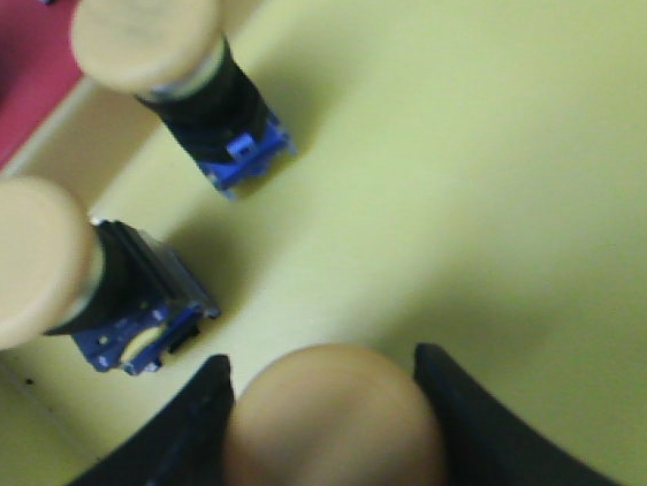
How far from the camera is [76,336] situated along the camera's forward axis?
0.478 ft

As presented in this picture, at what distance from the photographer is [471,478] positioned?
80 millimetres

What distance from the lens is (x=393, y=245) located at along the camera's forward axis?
0.184 m

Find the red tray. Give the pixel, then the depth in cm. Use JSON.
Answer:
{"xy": [5, 52], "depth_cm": 23.4}

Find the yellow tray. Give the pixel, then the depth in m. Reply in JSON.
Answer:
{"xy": [482, 171], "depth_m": 0.186}

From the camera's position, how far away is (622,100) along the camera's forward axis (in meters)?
0.183

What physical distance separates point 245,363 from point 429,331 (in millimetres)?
59

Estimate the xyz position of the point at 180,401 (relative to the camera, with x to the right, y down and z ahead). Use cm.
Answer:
(-2.3, 2.6, 9.2)

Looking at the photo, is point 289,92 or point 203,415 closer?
point 203,415

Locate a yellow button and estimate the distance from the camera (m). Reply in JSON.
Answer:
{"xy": [339, 430], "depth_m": 0.089}

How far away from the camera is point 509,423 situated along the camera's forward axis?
0.272 feet

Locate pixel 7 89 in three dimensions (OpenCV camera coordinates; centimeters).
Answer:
(-12.7, -6.2, 22.8)

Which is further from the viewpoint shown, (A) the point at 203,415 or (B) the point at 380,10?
(B) the point at 380,10

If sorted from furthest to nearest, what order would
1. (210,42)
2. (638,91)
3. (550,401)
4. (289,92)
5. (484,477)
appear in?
(289,92), (638,91), (550,401), (210,42), (484,477)

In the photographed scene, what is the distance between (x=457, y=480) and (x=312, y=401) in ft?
0.081

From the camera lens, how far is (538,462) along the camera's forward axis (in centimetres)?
7.3

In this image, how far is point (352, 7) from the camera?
0.212 meters

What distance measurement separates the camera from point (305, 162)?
0.198 m

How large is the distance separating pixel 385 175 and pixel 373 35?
0.055 metres
